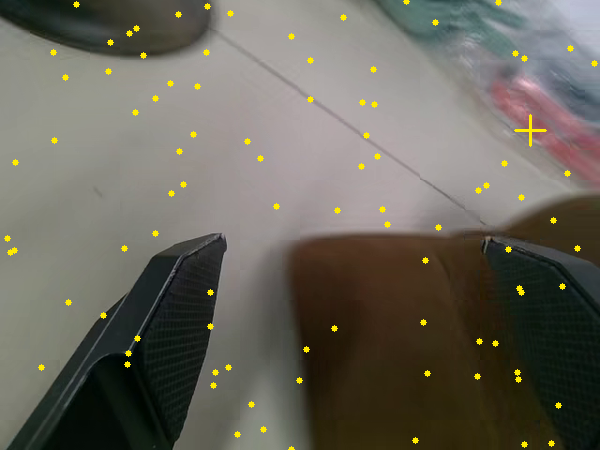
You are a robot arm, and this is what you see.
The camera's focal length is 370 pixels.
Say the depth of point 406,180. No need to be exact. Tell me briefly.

Roughly 29 cm.

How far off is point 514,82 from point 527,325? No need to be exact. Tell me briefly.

About 42 cm, straight-line.

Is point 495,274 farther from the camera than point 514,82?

no

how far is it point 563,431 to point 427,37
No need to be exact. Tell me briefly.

Approximately 44 cm.

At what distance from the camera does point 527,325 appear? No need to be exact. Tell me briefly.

About 8 cm.

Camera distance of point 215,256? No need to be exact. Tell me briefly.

Looks like 9 cm.

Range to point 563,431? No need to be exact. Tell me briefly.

The depth is 7 cm.

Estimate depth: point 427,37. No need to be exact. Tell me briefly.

It's roughly 42 cm from the lens.

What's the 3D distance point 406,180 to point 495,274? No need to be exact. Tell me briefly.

Roughly 21 cm in a straight line.

